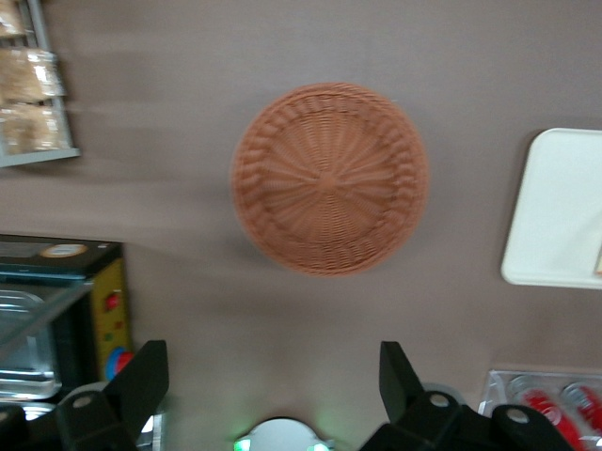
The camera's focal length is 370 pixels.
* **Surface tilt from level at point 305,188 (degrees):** 2
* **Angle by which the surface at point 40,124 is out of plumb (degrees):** 78
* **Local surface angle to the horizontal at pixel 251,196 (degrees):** 54
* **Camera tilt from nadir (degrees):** 17
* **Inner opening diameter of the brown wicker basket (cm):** 27.5
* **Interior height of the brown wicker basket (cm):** 4.8
